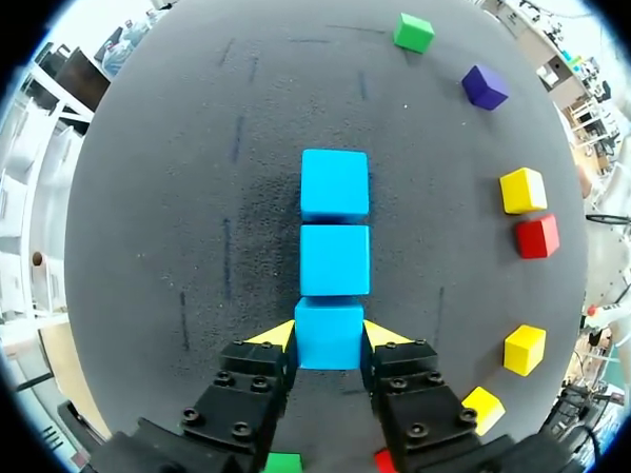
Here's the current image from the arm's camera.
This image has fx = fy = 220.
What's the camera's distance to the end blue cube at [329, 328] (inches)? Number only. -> 3.5
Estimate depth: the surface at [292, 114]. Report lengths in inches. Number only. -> 5.1
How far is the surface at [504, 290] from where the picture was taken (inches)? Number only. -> 4.9
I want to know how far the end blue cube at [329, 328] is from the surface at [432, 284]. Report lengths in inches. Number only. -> 3.0
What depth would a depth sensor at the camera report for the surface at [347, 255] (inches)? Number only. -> 3.7
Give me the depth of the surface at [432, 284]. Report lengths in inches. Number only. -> 4.8
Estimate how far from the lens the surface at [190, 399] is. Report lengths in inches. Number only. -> 4.3
